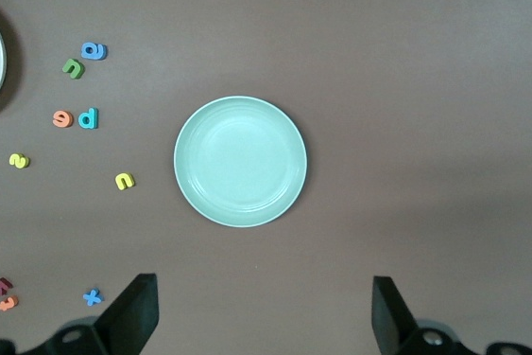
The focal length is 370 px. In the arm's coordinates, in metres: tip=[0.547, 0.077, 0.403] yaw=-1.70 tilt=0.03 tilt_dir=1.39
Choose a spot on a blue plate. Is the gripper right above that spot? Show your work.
Blue plate: pixel (240, 154)
Where the gripper would land: (291, 160)
Gap right in the image ≈ -0.079 m
Gap up in the image ≈ 0.009 m
Image right, in the arm's axes = (cos(yaw), sin(yaw)) = (cos(-1.70), sin(-1.70)) = (-0.129, -0.992)
Image up, in the arm's axes = (-sin(yaw), cos(yaw)) = (0.992, -0.129)
Move = gap right * image right + gap up * image up = -0.079 * (-0.129, -0.992) + 0.009 * (0.992, -0.129) = (0.019, 0.077) m
Target = tip + move = (0.547, 0.077) + (0.019, 0.077) = (0.566, 0.154) m
Length of the move = sqrt(0.019^2 + 0.077^2) = 0.079 m
Lined up (within 0.02 m)? 0.079 >= 0.02, so no
